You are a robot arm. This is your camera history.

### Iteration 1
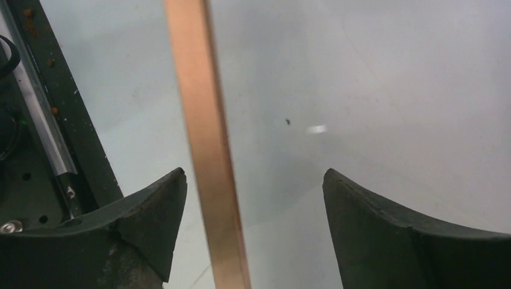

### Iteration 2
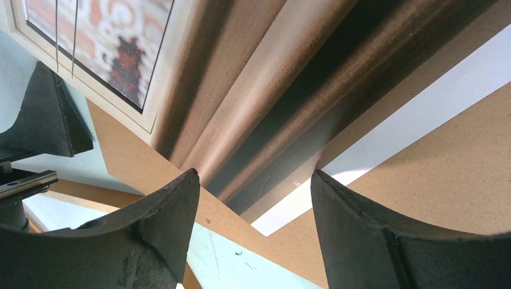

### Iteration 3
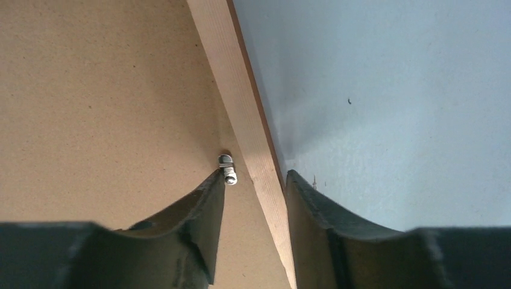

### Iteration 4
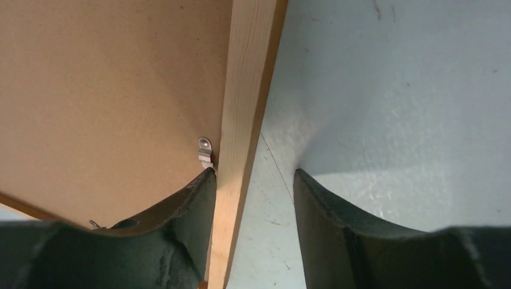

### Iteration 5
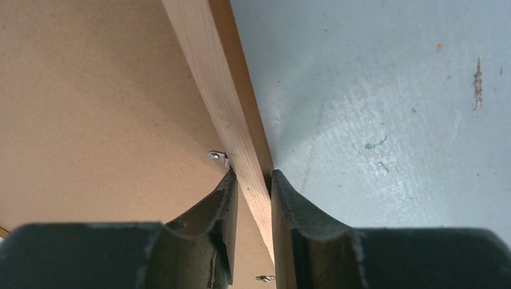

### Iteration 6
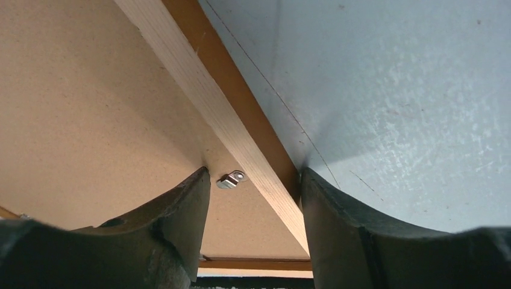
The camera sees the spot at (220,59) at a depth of 10.3 centimeters.
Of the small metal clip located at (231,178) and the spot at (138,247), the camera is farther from the small metal clip located at (231,178).
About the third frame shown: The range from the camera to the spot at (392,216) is 18.2 centimeters.
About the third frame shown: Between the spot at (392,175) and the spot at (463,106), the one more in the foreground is the spot at (463,106).
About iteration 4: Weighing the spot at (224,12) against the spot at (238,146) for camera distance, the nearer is the spot at (224,12).
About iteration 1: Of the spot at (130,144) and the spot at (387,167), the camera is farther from the spot at (387,167).
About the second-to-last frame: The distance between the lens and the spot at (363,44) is 9.8 centimeters.
